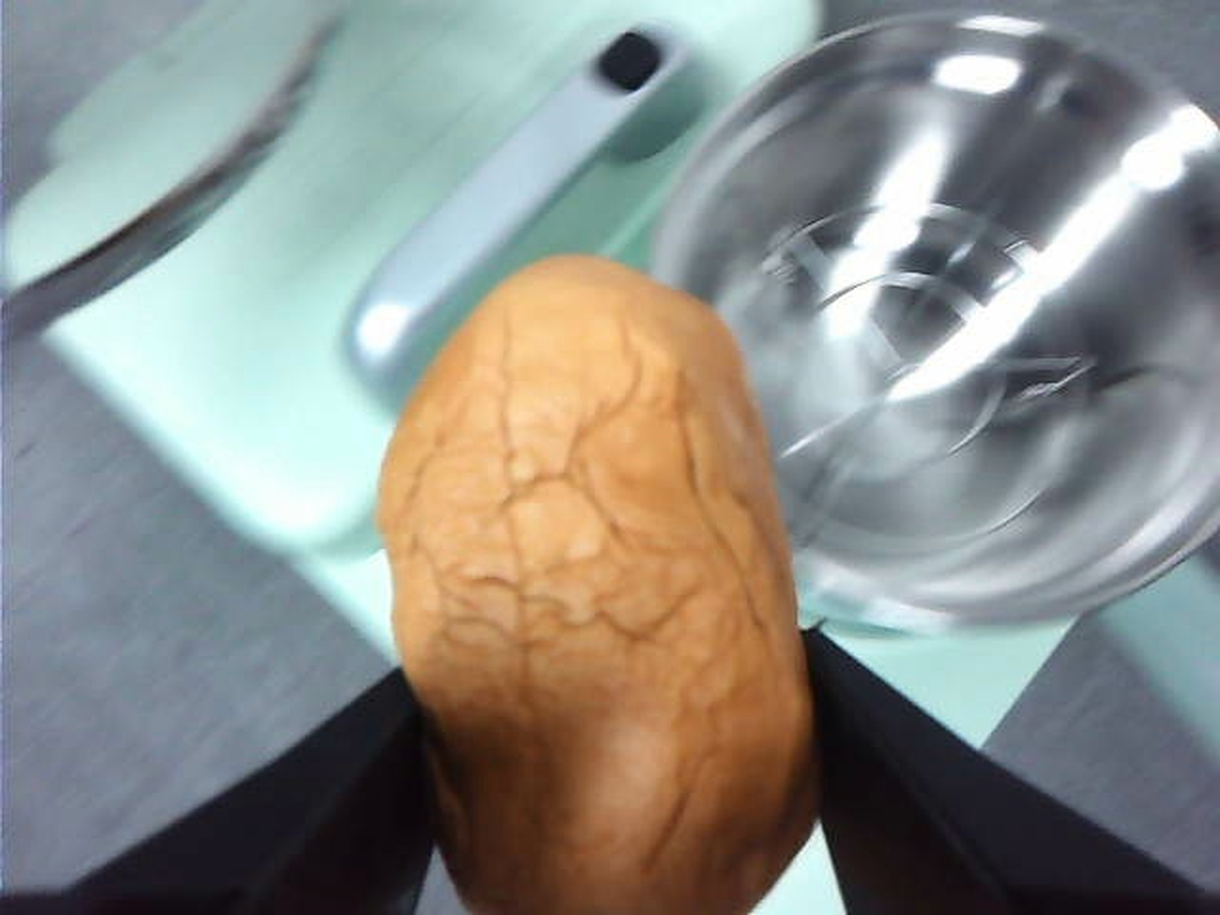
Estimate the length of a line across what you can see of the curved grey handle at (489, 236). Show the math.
Actual span ~ 13.0 cm
Edges: (355, 368), (683, 47)
Span in the image = sqrt((683 - 355)**2 + (368 - 47)**2) = 459 px
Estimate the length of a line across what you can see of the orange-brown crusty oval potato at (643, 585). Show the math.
Actual span ~ 4.7 cm
Edges: (396, 624), (788, 563)
Span in the image = sqrt((788 - 396)**2 + (624 - 563)**2) = 397 px
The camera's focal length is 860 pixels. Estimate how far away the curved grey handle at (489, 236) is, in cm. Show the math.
Distance = focal length * actual span / span in the image = 860 * 13.0 / 459 = 24.4 cm
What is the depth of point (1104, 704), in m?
0.32
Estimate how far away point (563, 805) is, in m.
0.09
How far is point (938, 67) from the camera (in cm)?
22.8
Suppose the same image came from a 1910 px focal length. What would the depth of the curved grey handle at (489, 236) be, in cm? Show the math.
Distance = focal length * actual span / span in the image = 1910 * 13.0 / 459 = 54.1 cm
